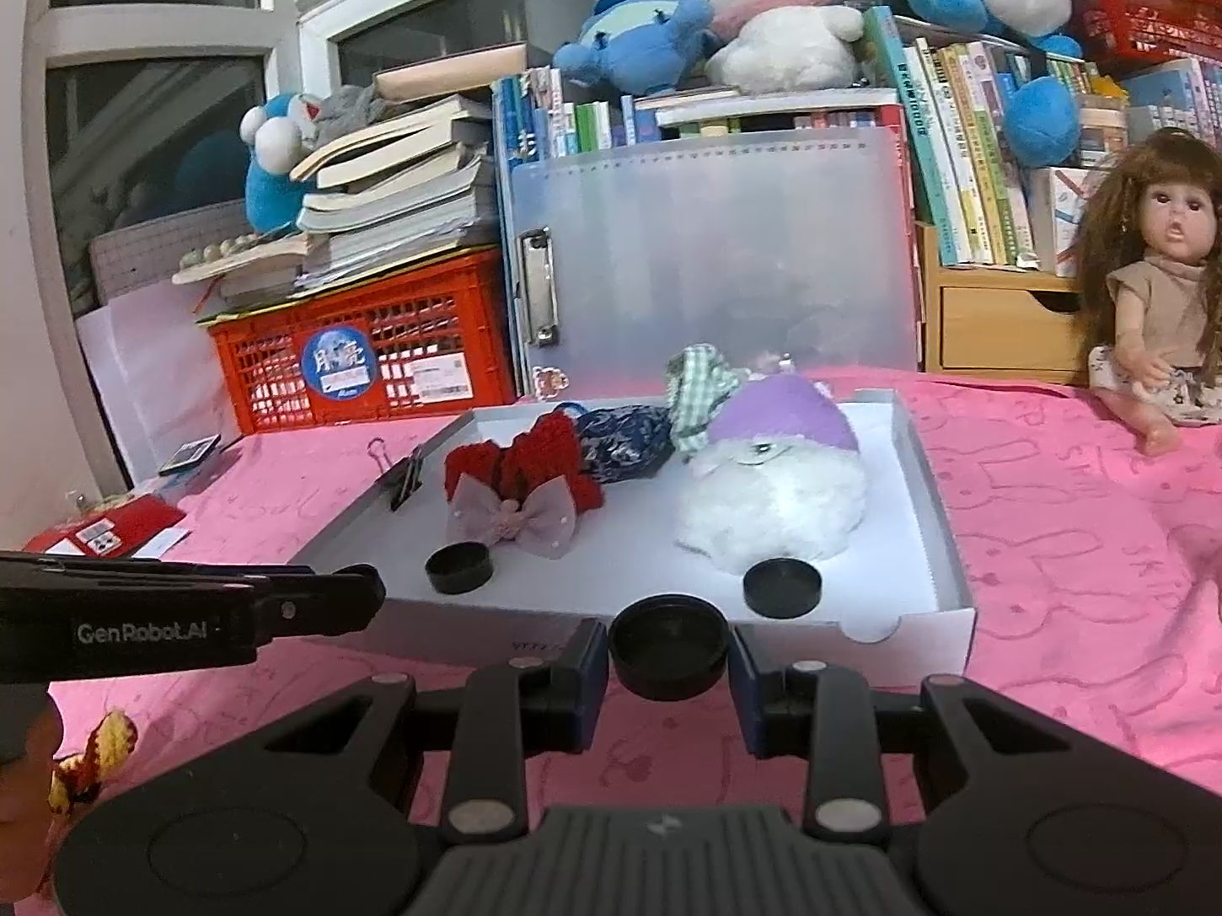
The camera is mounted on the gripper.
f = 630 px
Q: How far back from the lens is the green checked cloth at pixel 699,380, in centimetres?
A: The depth is 34.2 centimetres.
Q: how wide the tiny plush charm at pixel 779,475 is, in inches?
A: Maybe 3.4 inches.
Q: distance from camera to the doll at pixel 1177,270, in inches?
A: Somewhere near 13.2 inches.
